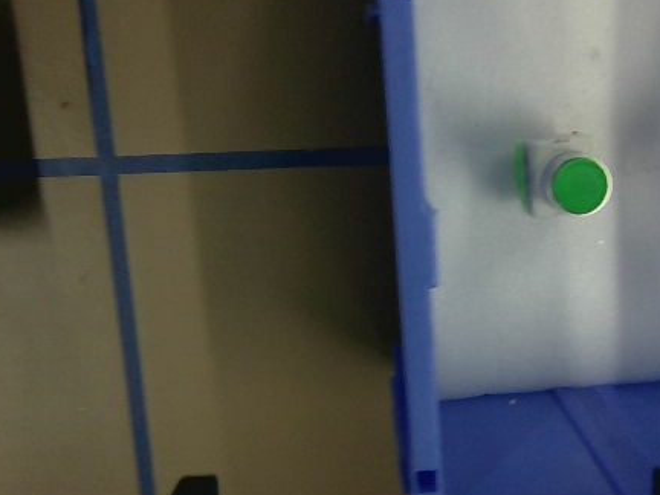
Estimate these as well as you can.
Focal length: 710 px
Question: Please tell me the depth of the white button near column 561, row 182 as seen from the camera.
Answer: 12in

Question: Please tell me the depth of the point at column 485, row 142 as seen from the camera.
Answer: 15in

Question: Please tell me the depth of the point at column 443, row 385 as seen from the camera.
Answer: 16in

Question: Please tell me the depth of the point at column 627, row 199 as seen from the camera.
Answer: 15in

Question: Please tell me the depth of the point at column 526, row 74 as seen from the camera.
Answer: 15in

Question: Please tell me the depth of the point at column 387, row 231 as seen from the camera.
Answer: 16in

